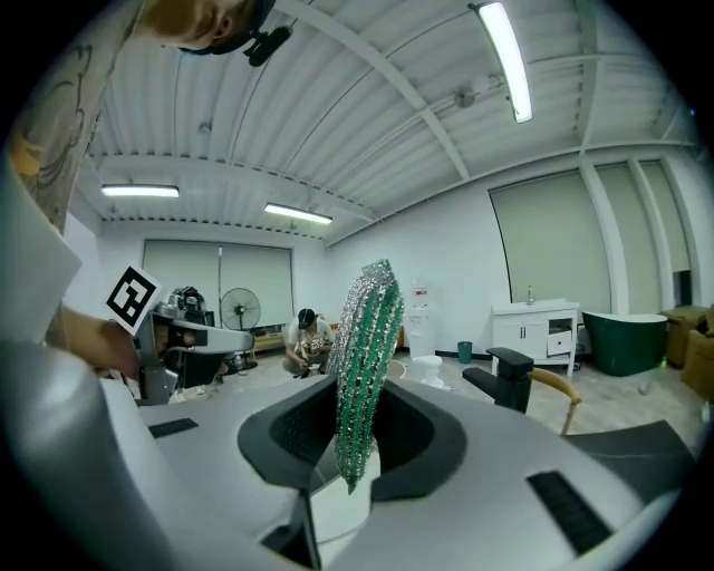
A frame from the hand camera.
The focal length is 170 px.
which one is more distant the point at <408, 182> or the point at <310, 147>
point at <408, 182>
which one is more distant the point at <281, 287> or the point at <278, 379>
point at <281, 287>
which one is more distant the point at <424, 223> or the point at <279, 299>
point at <279, 299>
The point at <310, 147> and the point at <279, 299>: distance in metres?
3.22
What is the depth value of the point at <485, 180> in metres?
1.94
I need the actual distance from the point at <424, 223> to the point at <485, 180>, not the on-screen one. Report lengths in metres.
1.24
